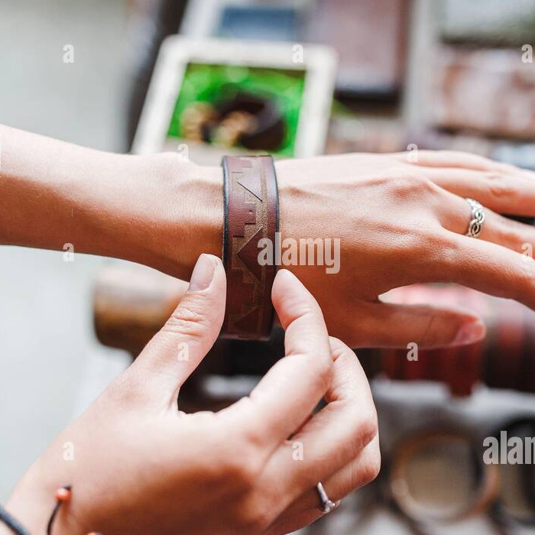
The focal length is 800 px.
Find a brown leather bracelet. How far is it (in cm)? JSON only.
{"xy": [250, 244], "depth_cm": 27.9}
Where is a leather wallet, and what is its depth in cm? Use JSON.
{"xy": [364, 19], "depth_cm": 50.4}
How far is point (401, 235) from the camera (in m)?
0.287
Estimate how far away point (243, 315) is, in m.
0.283
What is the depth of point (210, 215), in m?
0.290
